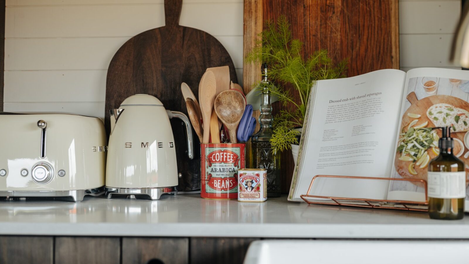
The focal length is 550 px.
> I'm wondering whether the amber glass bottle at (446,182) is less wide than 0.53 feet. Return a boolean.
true
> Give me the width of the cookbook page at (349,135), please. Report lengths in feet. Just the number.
0.7
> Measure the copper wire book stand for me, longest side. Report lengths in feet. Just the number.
0.9
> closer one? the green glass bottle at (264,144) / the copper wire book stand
copper wire book stand
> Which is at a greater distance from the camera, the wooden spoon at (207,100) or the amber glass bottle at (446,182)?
wooden spoon
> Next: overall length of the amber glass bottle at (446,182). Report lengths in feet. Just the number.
0.6
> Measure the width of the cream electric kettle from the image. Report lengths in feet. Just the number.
0.8
